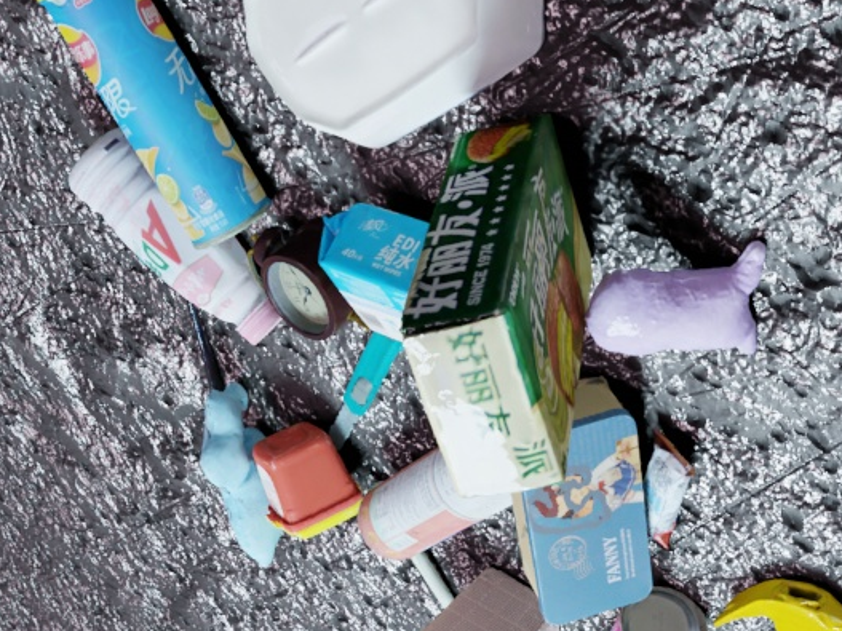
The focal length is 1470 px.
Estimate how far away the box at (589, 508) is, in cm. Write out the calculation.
Edge pixels: (580, 379), (606, 611)
Actual span across the view ≈ 16.5 cm
Span in pixels = √((606 - 580)² + (611 - 379)²) = 233 px
Distance = focal length · actual span / span in pixels = 1470 · 16.5 / 233 = 104.1 cm
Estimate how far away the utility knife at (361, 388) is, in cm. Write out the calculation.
Edge pixels: (389, 337), (335, 443)
Actual span across the view ≈ 9.7 cm
Span in pixels = √((389 - 335)² + (443 - 337)²) = 119 px
Distance = focal length · actual span / span in pixels = 1470 · 9.7 / 119 = 119.8 cm
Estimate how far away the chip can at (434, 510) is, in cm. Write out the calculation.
Edge pixels: (382, 556), (508, 495)
Actual span across the view ≈ 11.0 cm
Span in pixels = √((508 - 382)² + (556 - 495)²) = 140 px
Distance = focal length · actual span / span in pixels = 1470 · 11.0 / 140 = 115.5 cm
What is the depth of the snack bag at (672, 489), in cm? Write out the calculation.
Edge pixels: (661, 430), (664, 547)
Actual span across the view ≈ 8.2 cm
Span in pixels = √((664 - 661)² + (547 - 430)²) = 117 px
Distance = focal length · actual span / span in pixels = 1470 · 8.2 / 117 = 103.0 cm
